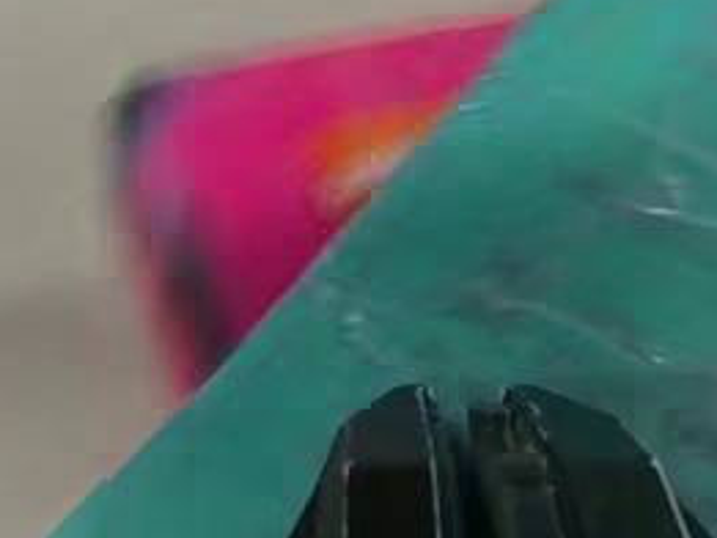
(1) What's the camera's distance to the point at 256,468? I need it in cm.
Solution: 9.9 centimeters
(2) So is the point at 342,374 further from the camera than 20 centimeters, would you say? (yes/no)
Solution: no
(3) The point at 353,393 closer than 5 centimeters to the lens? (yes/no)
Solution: no
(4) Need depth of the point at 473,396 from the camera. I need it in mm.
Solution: 105 millimeters
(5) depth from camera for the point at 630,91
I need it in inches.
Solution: 4.9 inches
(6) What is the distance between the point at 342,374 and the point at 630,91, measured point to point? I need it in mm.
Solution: 48 millimeters
